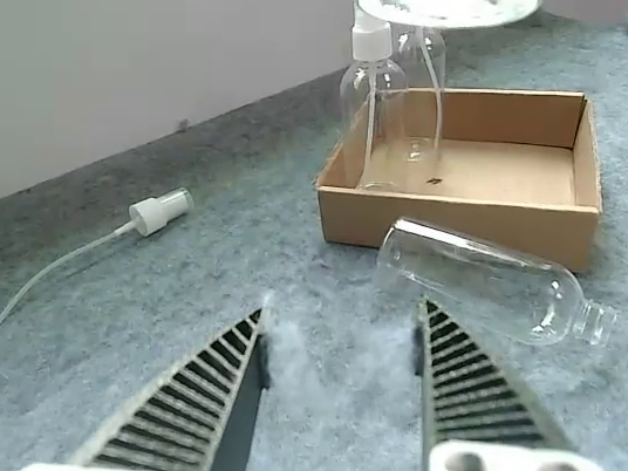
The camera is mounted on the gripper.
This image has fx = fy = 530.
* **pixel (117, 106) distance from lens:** 17.9 in
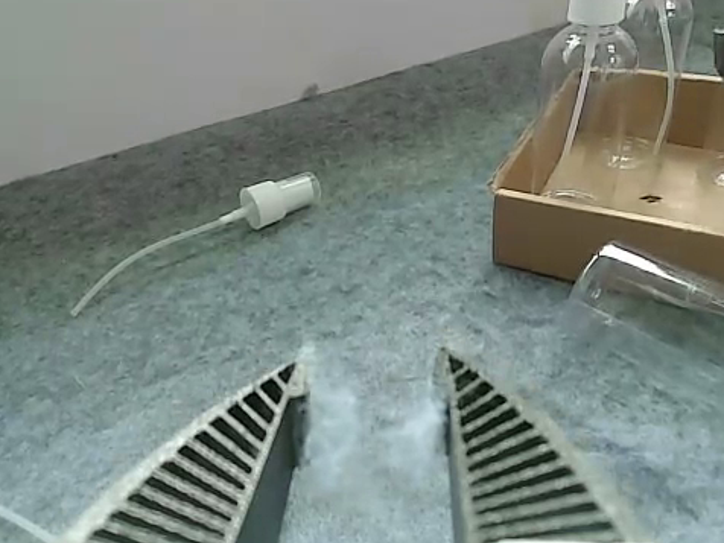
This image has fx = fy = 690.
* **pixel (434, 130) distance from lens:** 17.7 in
